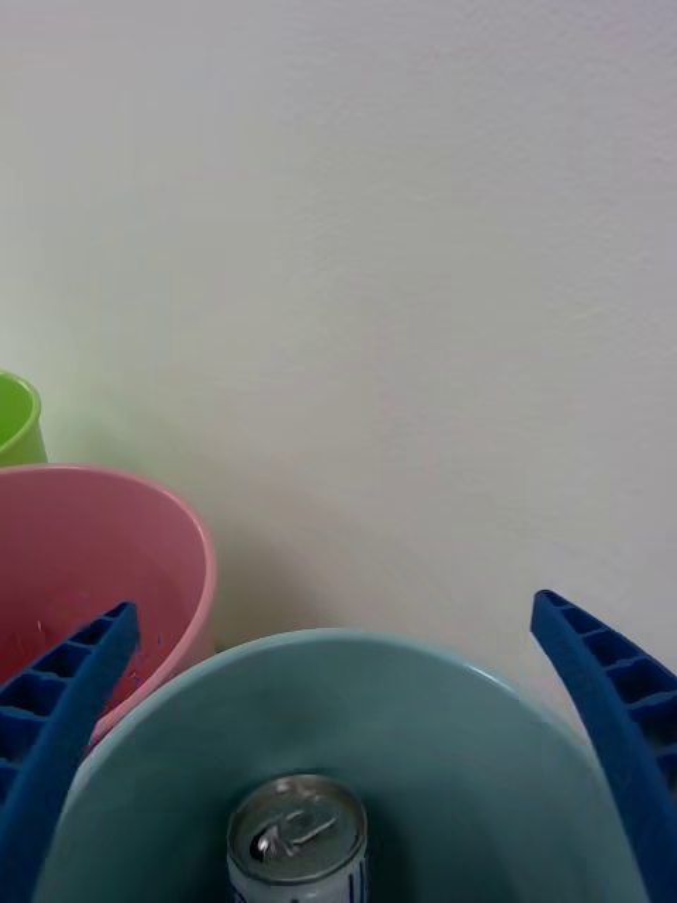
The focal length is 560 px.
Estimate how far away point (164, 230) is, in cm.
31.9
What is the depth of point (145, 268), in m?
0.337
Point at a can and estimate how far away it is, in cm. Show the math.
Pixel: (296, 840)
Opposite edges: (227, 838), (367, 838)
Size in pixels = 367 − 227 = 140 px
Real size ≈ 5.0 cm
Depth = focal length × real size / size in pixels = 560 × 5.0 / 140 = 20.0 cm
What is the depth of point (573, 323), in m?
0.234
